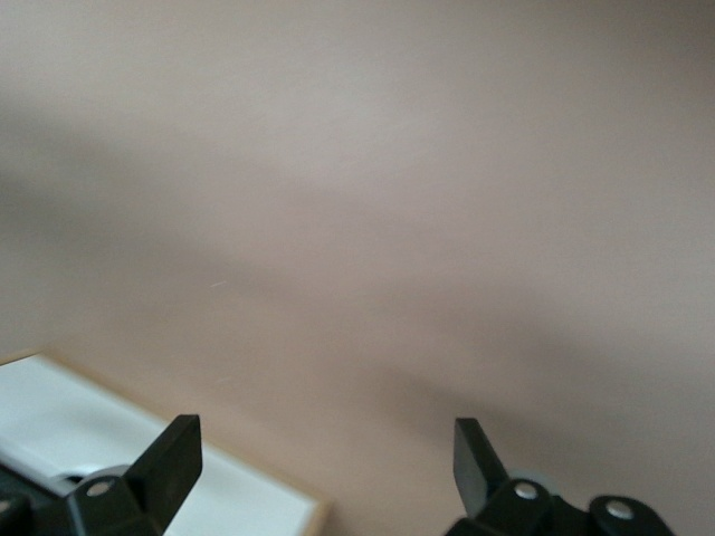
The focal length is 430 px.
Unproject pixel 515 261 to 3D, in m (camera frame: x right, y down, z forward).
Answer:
(0.121, -0.006, 0.337)

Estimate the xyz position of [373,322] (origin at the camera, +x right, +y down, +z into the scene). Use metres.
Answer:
(0.011, 0.044, 0.366)

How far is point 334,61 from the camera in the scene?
1.136ft

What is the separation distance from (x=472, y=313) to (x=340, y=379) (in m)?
0.127

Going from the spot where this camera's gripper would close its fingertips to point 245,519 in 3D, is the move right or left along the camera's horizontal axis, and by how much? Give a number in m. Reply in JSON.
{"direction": "left", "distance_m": 0.082}

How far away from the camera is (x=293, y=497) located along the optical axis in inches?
15.19

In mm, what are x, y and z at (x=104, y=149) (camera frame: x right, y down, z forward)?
(-239, -113, 401)

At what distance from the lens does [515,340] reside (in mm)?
344

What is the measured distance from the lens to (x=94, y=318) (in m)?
0.425

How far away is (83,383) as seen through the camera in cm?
43.3

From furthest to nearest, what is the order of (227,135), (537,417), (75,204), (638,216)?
(75,204) → (227,135) → (537,417) → (638,216)

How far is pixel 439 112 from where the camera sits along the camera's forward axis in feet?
1.097

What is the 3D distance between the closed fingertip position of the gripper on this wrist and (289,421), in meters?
0.249

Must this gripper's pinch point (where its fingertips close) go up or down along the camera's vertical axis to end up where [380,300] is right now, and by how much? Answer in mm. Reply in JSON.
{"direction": "up", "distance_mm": 34}

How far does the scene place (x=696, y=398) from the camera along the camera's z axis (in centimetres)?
32.3

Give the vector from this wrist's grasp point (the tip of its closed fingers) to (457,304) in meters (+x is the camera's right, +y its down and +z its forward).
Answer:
(0.089, -0.032, 0.186)

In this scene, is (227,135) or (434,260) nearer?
(434,260)

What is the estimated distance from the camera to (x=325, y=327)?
37.5cm

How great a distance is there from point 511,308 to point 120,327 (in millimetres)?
364

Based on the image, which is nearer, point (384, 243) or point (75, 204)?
point (384, 243)

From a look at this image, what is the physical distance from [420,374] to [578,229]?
16.9 centimetres

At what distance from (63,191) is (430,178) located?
35.2 centimetres

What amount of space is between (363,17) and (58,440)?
43.0 centimetres

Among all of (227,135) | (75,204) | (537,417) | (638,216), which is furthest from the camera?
(75,204)

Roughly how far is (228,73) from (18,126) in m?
0.229

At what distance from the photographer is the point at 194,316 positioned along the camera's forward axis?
40.2cm

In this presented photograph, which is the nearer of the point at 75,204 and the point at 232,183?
the point at 232,183
